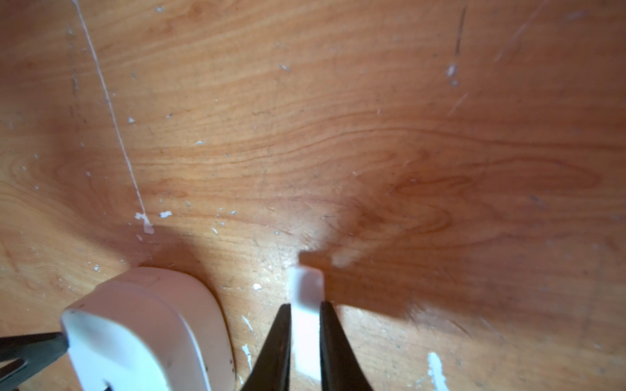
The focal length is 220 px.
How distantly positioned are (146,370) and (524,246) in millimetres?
166

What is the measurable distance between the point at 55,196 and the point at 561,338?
0.310 meters

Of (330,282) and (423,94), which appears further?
(330,282)

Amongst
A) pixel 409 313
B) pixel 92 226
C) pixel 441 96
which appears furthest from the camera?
pixel 92 226

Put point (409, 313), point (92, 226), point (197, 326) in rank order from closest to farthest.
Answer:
point (409, 313) < point (197, 326) < point (92, 226)

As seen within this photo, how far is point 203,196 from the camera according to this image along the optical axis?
0.120 m

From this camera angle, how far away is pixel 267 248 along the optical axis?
4.42 inches

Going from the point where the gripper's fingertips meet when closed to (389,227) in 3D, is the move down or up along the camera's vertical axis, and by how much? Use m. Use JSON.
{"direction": "up", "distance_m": 0.037}

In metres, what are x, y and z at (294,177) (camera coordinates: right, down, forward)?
(-0.005, -0.006, 0.098)

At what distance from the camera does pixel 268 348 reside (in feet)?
0.228

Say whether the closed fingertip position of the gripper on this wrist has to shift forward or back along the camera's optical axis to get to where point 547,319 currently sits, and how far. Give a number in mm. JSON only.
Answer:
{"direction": "back", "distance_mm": 19}

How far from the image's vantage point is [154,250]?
0.480 ft

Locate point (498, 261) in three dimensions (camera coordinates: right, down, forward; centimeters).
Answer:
(6.7, 2.3, 7.7)

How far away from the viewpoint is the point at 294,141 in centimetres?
9.4

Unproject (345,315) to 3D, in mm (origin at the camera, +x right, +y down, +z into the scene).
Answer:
(18, 56, 105)

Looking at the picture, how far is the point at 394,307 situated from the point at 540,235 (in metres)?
0.056

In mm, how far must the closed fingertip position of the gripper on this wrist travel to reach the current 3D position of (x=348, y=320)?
23

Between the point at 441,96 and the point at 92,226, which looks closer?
the point at 441,96

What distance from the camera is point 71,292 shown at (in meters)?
0.208

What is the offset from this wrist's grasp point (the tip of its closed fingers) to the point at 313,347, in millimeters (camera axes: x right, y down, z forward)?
(3, 25, 19)

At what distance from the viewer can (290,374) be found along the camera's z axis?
5.01 inches

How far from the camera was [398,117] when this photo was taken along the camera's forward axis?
0.257 feet

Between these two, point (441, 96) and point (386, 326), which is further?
point (386, 326)

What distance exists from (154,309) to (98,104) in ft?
0.389

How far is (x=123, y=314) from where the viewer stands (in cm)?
11.1

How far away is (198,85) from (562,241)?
15.1 centimetres

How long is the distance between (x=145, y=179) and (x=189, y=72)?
6.8 centimetres
